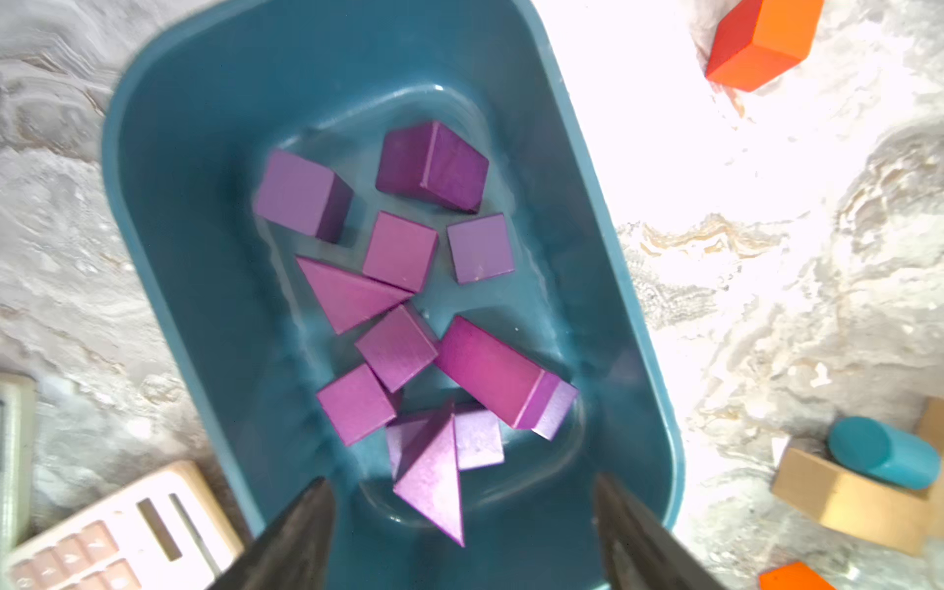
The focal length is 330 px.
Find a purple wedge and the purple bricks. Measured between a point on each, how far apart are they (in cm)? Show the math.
Purple wedge: pixel (433, 485), depth ≈ 14.3 cm
Purple bricks: pixel (401, 249), depth ≈ 15.2 cm
Gap across the image ≈ 9.8 cm
Depth gap = 15.2 − 14.3 = 0.9 cm
Straight-line distance = √(gap across the image² + depth gap²) = √(9.8² + 0.9²) = 9.8 cm
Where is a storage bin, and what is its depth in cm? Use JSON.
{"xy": [168, 215], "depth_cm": 12.8}
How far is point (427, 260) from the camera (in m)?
0.15
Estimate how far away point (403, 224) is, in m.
0.15
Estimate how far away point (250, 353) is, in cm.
14.6
